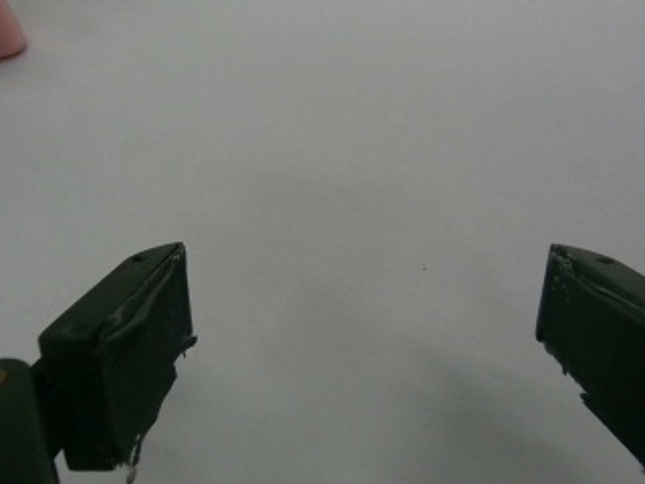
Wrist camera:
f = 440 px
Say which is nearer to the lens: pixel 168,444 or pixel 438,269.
pixel 168,444
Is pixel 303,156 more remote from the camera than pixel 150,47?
no
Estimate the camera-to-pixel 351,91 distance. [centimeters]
19.1
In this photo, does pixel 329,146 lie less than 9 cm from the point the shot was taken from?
no
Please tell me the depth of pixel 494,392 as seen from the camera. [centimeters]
11.9
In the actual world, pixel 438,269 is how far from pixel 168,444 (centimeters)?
9.2
